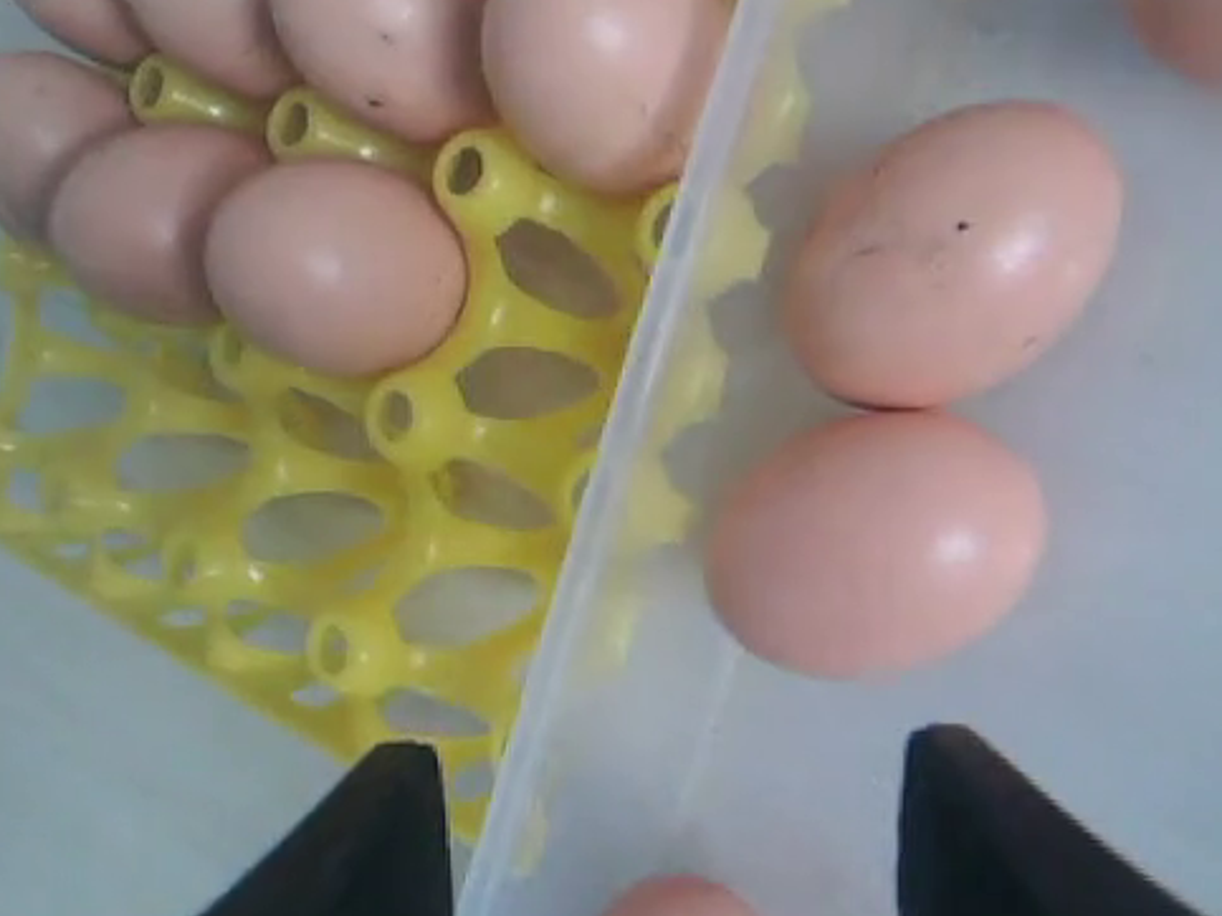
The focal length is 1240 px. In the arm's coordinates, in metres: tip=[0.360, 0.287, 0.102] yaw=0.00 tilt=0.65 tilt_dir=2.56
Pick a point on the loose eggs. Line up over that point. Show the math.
Loose eggs: pixel (874, 542)
Spot straight below the gripper: (1012, 666)
Offset right in the picture ~ -0.011 m
Offset up in the picture ~ 0.024 m
Picture right, in the arm's axes = (cos(yaw), sin(yaw)) = (cos(0.00), sin(0.00)) = (1.000, 0.000)
Picture up, in the arm's axes = (-sin(yaw), cos(yaw)) = (0.000, 1.000)
Move = offset right * picture right + offset up * picture up = -0.011 * (1.000, 0.000) + 0.024 * (0.000, 1.000) = (-0.011, 0.024) m
Goal = tip + move = (0.360, 0.287) + (-0.011, 0.024) = (0.349, 0.311) m
Length of the move = sqrt((-0.011)**2 + 0.024**2) = 0.026 m
Already lined up (within 0.02 m)? 0.026 >= 0.02, so no
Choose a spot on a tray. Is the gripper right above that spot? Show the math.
Tray: pixel (330, 555)
Spot straight below the gripper: (1012, 666)
Offset right in the picture ~ -0.146 m
Offset up in the picture ~ 0.013 m
Picture right, in the arm's axes = (cos(yaw), sin(yaw)) = (cos(0.00), sin(0.00)) = (1.000, 0.000)
Picture up, in the arm's axes = (-sin(yaw), cos(yaw)) = (0.000, 1.000)
Move = offset right * picture right + offset up * picture up = -0.146 * (1.000, 0.000) + 0.013 * (0.000, 1.000) = (-0.146, 0.013) m
Goal = tip + move = (0.360, 0.287) + (-0.146, 0.013) = (0.214, 0.300) m
Length of the move = sqrt((-0.146)**2 + 0.013**2) = 0.147 m
Lined up (within 0.02 m)? 0.147 >= 0.02, so no
